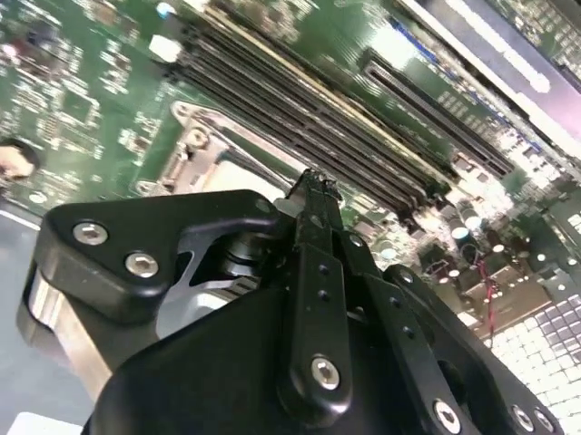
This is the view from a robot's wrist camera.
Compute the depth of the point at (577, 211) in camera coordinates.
It's about 18.0 cm away.
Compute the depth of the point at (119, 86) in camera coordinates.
It's about 17.0 cm away.
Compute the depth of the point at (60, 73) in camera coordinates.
It's about 16.8 cm away.
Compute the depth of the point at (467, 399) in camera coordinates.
It's about 8.5 cm away.
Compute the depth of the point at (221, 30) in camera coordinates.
It's about 14.8 cm away.
